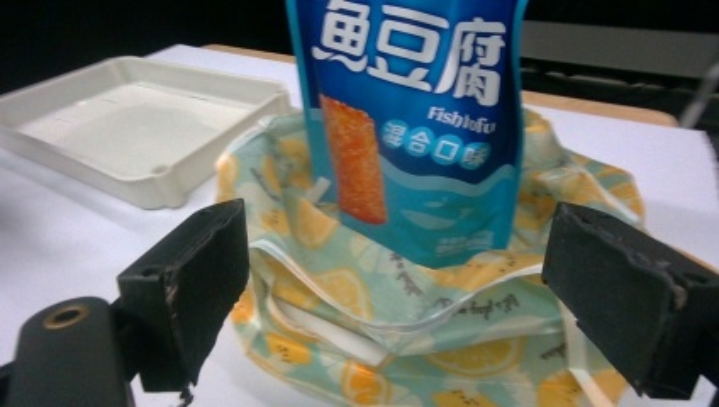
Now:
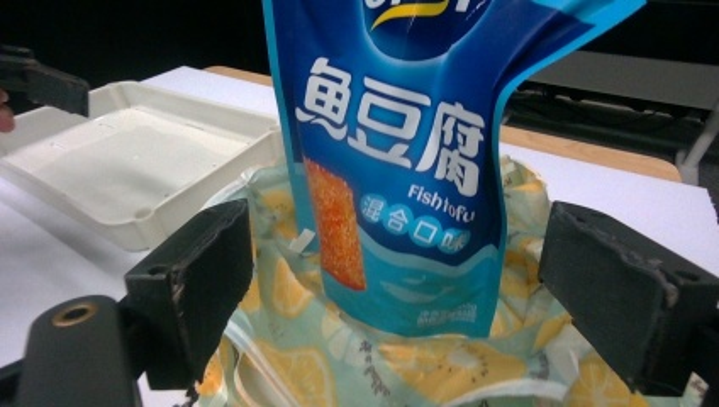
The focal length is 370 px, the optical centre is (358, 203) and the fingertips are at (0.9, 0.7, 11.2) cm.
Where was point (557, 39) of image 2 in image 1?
out of view
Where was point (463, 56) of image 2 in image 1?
out of view
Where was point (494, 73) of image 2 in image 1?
out of view
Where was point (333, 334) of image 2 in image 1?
[363, 251]
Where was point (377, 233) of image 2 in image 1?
[399, 158]
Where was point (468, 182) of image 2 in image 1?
[489, 92]
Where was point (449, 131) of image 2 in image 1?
[468, 47]
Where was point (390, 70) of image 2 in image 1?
out of view
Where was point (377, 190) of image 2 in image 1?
[398, 116]
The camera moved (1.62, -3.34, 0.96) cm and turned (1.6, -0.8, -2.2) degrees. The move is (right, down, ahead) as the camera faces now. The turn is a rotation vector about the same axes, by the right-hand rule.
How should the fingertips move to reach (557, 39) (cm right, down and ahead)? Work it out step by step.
In image 1: out of view, so can't triangulate
Depth by eye ≈ 12.6 cm
Right of the camera = (x - centre x) × depth / focal length = (557 - 358) × 12.6 / 370 = 6.8 cm
Down from the camera = (y - centre y) × depth / focal length = (39 - 203) × 12.6 / 370 = -5.6 cm
Offset = (right, down, depth) - fingertips = (6.8, -5.6, 12.6) - (0.9, 0.7, 11.2) = (5.9, -6.3, 1.4) cm
Between the fingers? no
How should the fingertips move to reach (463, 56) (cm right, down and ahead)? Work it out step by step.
In image 1: out of view, so can't triangulate
Depth by eye ≈ 14.9 cm
Right of the camera = (x - centre x) × depth / focal length = (463 - 358) × 14.9 / 370 = 4.2 cm
Down from the camera = (y - centre y) × depth / focal length = (56 - 203) × 14.9 / 370 = -5.9 cm
Offset = (right, down, depth) - fingertips = (4.2, -5.9, 14.9) - (0.9, 0.7, 11.2) = (3.3, -6.6, 3.7) cm
Between the fingers? no
